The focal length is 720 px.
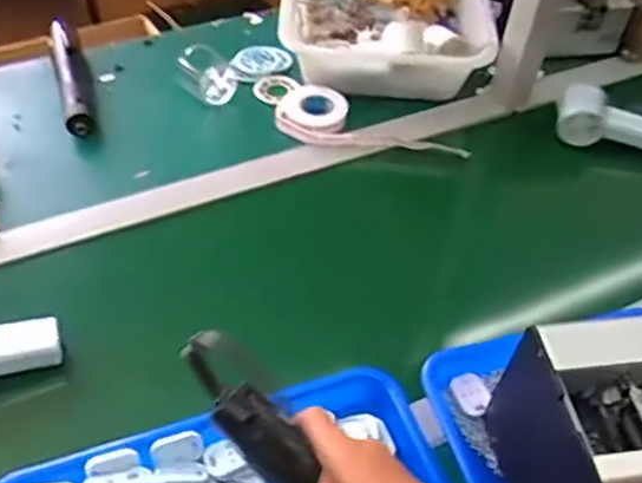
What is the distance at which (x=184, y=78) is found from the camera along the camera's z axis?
2.967 ft

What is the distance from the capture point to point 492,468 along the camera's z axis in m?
0.591

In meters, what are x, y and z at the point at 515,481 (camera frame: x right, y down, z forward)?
(0.149, 0.183, 0.549)

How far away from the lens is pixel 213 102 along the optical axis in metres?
0.896

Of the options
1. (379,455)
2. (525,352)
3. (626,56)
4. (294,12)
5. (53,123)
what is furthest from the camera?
(626,56)

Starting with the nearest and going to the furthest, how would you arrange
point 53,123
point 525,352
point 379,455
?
point 379,455, point 525,352, point 53,123

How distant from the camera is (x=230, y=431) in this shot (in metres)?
0.472

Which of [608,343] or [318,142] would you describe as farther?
[318,142]

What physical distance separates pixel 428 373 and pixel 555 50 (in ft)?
2.049

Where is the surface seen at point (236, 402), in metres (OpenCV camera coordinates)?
(-0.058, 0.110, 0.489)

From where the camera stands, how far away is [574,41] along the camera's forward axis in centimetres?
103.2

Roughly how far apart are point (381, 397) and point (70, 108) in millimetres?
502

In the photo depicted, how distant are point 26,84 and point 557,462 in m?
0.747

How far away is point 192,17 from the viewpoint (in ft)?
8.960

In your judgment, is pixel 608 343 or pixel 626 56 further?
pixel 626 56

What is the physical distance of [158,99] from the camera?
2.935 ft

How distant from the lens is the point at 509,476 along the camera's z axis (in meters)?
0.560

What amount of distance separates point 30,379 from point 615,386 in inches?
19.24

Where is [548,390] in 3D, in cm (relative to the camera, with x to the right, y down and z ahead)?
(15.6, 10.2, 49.2)

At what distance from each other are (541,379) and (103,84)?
26.45 inches

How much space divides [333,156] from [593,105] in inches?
13.03

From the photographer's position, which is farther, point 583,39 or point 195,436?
point 583,39
